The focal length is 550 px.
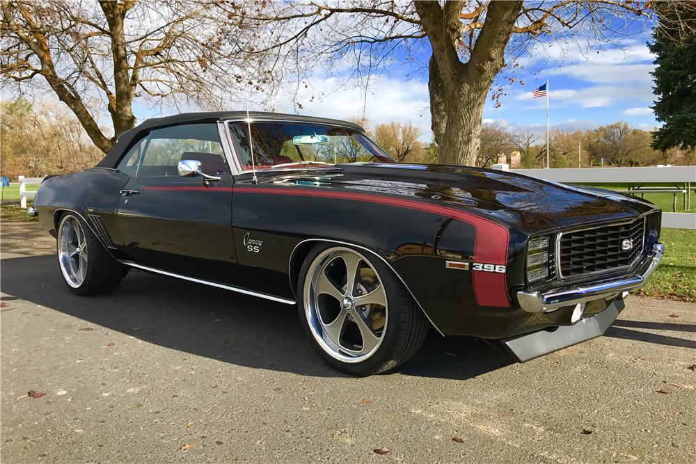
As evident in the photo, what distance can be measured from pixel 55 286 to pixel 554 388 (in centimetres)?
471

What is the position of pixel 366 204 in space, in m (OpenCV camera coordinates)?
(0.10, -0.15, 2.88)

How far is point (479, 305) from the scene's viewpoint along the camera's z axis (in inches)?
100

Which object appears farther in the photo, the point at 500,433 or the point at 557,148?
the point at 557,148

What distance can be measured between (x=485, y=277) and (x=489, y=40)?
496 cm

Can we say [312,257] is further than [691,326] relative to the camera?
No

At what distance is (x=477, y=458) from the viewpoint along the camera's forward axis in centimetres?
215

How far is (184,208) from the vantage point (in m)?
3.84

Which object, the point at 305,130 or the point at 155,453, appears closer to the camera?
the point at 155,453

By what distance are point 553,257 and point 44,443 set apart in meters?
2.40

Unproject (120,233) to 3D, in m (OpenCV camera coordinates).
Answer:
(-1.83, 0.01, 4.45)

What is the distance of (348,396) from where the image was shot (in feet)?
9.03

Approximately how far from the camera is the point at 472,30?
10188 mm

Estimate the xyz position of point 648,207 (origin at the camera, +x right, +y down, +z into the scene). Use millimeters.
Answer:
(1820, -148, 3352)

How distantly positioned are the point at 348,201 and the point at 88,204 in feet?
9.48

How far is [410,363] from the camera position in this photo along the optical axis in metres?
3.18

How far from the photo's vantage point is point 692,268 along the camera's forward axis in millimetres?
5402

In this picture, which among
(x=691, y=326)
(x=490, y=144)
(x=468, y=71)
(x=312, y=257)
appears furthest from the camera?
(x=490, y=144)

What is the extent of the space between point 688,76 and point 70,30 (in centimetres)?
3349

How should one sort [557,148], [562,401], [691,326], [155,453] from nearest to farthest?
[155,453], [562,401], [691,326], [557,148]

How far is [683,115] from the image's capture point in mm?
32312

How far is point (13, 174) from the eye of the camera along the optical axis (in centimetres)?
5222

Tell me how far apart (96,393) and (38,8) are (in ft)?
38.5
